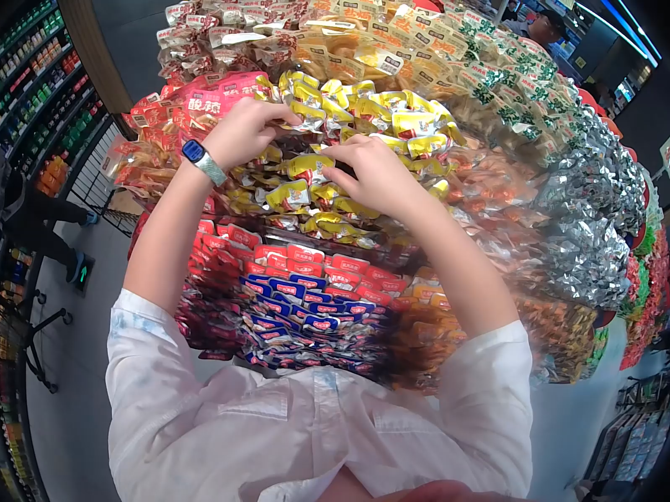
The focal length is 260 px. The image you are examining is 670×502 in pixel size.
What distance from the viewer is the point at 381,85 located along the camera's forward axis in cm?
39.9

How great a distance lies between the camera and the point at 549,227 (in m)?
0.45

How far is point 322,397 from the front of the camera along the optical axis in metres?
0.31

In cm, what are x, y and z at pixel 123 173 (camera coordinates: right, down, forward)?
(-37.8, -14.3, 33.2)

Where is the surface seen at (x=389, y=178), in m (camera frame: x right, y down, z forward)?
(0.062, -0.082, 0.279)

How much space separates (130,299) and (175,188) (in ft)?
0.47

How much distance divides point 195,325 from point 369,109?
1.661 ft

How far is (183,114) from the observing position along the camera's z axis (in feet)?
1.08

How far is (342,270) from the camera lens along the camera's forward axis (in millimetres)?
482

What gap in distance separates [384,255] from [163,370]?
41.4 cm

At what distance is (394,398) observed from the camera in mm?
366

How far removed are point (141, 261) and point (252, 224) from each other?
23.8 centimetres

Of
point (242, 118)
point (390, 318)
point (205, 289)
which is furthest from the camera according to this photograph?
point (390, 318)

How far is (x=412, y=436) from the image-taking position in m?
0.21

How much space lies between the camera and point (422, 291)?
0.50 metres

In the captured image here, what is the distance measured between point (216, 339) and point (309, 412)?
0.906 ft

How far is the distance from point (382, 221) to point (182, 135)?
1.126 ft

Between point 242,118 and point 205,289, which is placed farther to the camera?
point 205,289

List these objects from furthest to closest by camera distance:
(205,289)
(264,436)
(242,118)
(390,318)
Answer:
1. (390,318)
2. (205,289)
3. (242,118)
4. (264,436)

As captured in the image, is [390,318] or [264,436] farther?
[390,318]

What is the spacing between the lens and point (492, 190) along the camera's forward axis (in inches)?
17.65

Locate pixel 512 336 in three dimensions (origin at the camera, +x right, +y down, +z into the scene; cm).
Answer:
(22.3, 10.4, 25.2)
